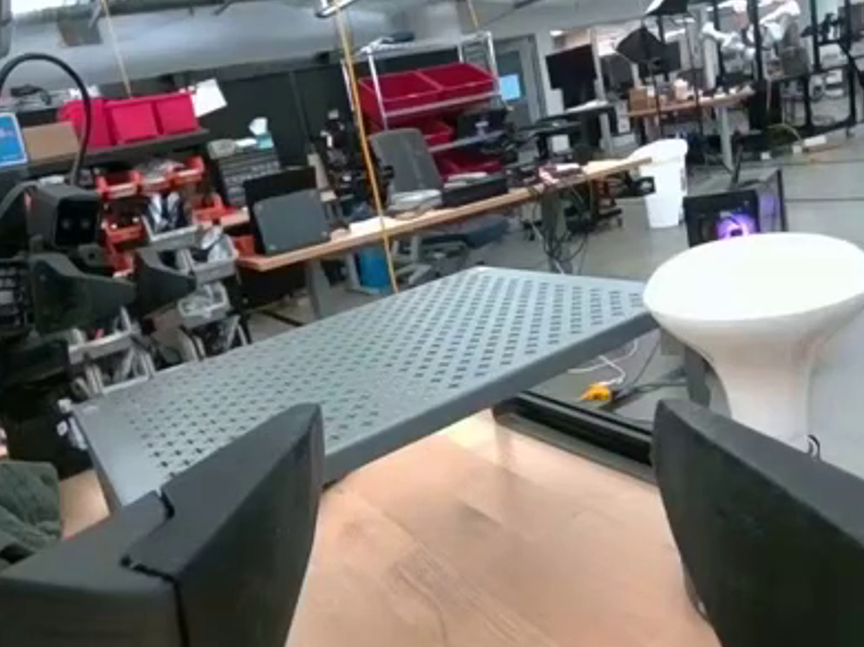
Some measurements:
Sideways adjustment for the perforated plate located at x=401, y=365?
From here, 0.019 m to the left.
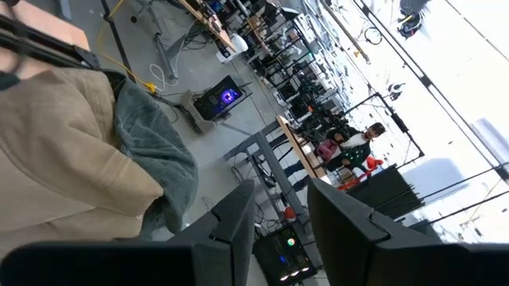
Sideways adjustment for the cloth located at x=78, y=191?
From here, 0.162 m to the left.
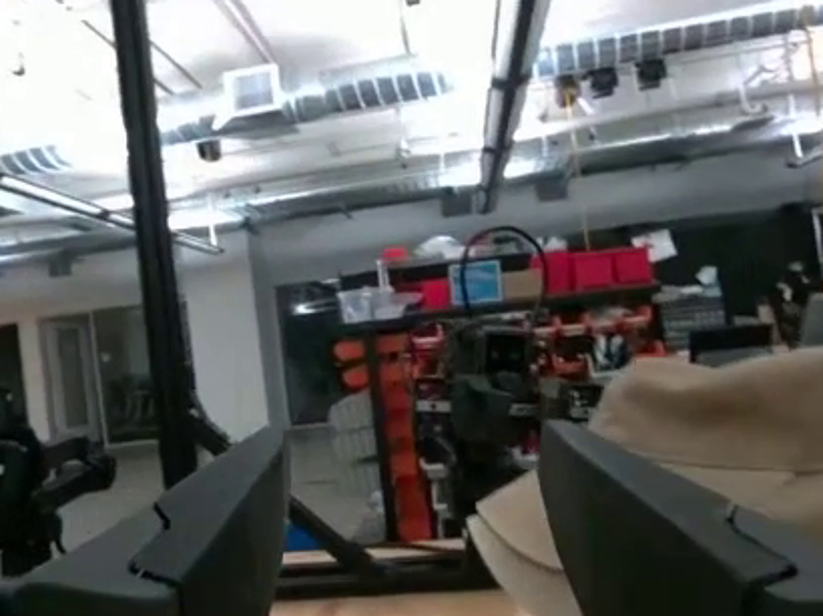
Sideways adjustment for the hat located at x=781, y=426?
From here, 0.189 m to the right.
